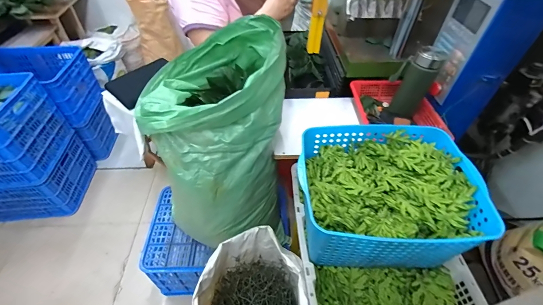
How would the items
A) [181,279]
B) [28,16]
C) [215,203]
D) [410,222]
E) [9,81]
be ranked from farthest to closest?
[28,16]
[9,81]
[181,279]
[215,203]
[410,222]

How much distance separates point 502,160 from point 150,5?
2.31 m

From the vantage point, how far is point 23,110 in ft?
3.95

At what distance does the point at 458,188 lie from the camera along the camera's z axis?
1.817 feet

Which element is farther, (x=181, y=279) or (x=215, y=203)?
(x=181, y=279)

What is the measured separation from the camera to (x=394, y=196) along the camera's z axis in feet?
1.89

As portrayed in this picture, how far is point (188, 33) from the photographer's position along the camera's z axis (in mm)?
774

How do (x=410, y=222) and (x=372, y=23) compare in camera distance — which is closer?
(x=410, y=222)

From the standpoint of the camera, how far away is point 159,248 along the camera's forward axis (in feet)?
3.46

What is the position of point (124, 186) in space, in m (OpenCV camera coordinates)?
(-0.963, 0.222, 1.682)

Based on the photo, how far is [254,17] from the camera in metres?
0.65

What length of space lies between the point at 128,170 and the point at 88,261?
0.62m

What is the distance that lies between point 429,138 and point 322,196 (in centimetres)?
30.7

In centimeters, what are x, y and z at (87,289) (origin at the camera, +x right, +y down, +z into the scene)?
(-88.8, 66.0, 123.3)

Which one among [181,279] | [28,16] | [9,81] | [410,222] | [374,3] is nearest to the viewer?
[410,222]

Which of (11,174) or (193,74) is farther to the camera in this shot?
(11,174)

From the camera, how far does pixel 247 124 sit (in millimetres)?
588

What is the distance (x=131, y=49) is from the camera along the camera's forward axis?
2.18m

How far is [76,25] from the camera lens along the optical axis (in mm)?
2045

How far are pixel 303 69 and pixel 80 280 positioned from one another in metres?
1.43

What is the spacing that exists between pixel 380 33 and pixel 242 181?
0.80 m

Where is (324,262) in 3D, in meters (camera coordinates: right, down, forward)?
(0.120, 0.252, 0.600)

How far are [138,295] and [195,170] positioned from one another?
0.98 m
